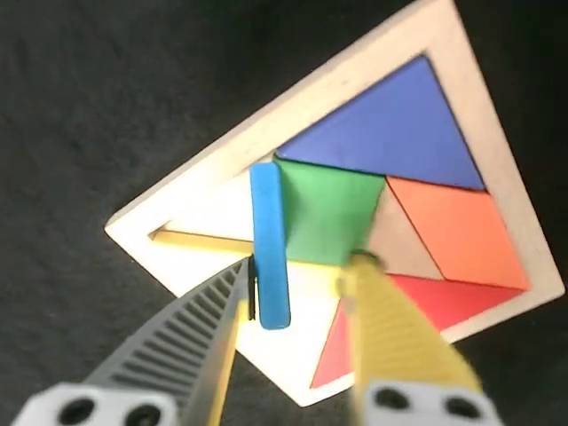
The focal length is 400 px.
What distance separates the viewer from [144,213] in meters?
0.129

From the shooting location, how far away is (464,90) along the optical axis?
4.38 inches

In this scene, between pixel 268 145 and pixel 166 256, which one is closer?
pixel 268 145

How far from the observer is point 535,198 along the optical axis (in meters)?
0.139

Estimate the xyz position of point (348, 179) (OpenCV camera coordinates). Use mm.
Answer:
(23, -9, 125)

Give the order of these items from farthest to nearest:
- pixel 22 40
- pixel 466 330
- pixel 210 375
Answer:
1. pixel 466 330
2. pixel 22 40
3. pixel 210 375

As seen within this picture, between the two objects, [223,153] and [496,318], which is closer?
[223,153]

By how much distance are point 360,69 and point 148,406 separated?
9.2 cm

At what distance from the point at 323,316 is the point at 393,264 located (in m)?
0.034

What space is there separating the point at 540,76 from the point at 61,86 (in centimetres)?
13.8

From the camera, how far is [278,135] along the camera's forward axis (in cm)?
11.7

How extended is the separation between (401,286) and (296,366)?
2.30 inches

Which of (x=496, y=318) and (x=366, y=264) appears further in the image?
(x=496, y=318)

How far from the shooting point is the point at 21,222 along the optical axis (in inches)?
5.50

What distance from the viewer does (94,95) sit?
117 millimetres

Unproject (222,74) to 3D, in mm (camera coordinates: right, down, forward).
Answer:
(-15, -38, 115)

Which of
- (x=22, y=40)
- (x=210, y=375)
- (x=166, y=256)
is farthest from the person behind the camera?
(x=166, y=256)

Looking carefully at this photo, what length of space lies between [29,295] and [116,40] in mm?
106

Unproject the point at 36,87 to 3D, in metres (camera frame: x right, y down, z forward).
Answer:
(-0.068, -0.035, 0.116)

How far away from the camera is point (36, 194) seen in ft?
0.441

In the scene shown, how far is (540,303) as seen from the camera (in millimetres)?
166

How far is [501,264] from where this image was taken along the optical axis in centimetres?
14.3

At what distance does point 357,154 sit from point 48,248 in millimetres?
113
